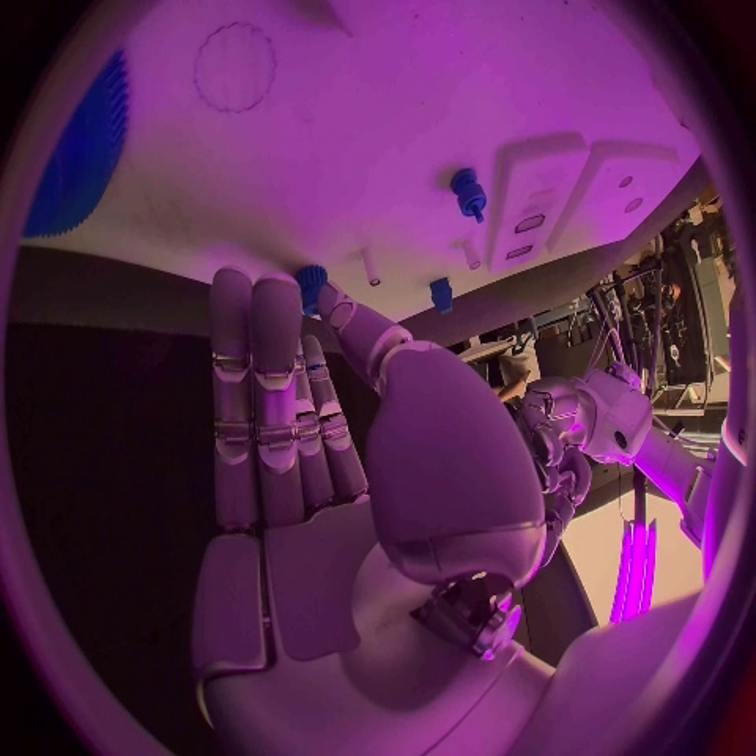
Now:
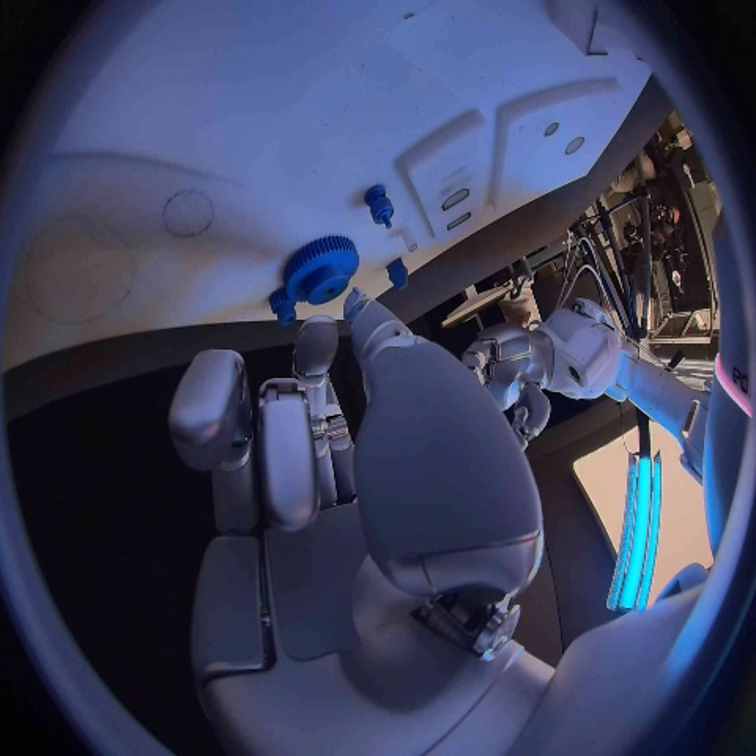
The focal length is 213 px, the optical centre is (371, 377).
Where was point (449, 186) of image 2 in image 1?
[533, 205]
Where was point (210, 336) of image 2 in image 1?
[207, 307]
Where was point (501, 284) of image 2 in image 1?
[505, 338]
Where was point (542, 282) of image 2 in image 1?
[543, 343]
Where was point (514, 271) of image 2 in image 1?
[518, 328]
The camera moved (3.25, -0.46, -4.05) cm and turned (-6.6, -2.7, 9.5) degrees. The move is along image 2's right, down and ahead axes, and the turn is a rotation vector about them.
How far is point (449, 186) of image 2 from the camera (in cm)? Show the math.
In image 1: (533, 205)
Lens distortion: too large to triangulate
Estimated depth ≈ 11.6 cm
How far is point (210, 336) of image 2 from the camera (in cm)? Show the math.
In image 1: (207, 307)
Lens distortion: too large to triangulate
Estimated depth ≈ 17.0 cm
